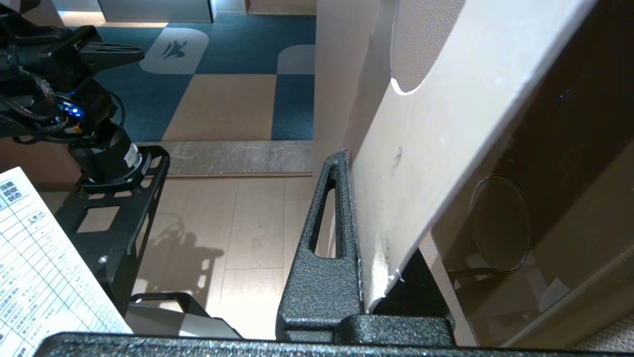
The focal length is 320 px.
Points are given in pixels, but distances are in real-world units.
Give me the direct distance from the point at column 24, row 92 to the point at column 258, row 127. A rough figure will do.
1.3m
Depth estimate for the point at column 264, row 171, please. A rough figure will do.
About 1.5m.
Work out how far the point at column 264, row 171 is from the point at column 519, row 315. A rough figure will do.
Straight line: 1.4m.
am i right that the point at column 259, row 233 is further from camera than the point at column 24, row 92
yes
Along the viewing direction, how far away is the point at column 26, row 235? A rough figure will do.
Close to 0.3m.
